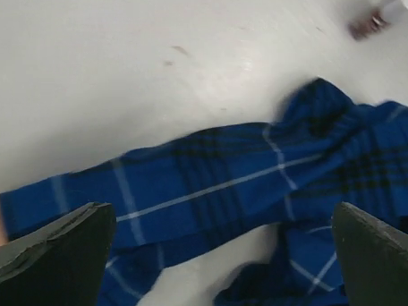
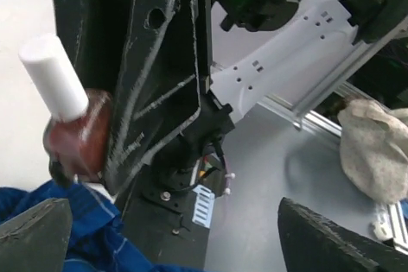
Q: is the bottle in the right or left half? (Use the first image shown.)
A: right
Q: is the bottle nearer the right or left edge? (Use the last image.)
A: left
